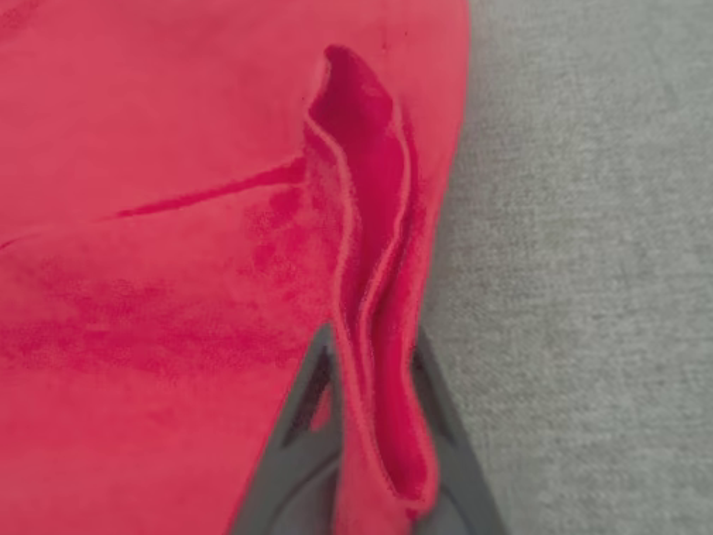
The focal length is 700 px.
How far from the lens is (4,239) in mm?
153

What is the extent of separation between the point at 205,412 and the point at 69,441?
2.5 cm

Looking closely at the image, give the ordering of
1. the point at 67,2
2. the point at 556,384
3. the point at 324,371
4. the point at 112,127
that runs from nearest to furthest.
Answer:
the point at 324,371 → the point at 556,384 → the point at 112,127 → the point at 67,2

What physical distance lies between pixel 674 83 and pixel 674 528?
0.09 metres

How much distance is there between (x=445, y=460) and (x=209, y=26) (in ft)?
0.45

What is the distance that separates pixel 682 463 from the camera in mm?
102

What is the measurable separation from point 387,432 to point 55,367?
7.5cm

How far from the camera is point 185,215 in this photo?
0.13 m

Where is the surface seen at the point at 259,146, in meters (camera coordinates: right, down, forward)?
(-0.021, -0.026, 0.151)

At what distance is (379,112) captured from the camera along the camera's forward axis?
0.13 m

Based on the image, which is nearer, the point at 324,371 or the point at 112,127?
the point at 324,371

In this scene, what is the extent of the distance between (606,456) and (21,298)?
0.349 ft

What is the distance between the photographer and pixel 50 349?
12.9 centimetres

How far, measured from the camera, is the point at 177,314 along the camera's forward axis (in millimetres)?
125

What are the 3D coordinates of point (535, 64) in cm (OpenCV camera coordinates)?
(4.1, -4.7, 16.0)

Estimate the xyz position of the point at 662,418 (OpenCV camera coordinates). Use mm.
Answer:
(47, 23, 106)

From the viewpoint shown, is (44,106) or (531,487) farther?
(44,106)

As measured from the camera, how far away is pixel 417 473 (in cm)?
7.5

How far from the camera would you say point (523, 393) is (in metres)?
0.11

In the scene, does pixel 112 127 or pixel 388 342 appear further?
pixel 112 127

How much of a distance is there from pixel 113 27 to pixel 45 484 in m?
0.14

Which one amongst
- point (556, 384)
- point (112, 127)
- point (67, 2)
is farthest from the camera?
point (67, 2)

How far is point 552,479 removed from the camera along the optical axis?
4.13 inches
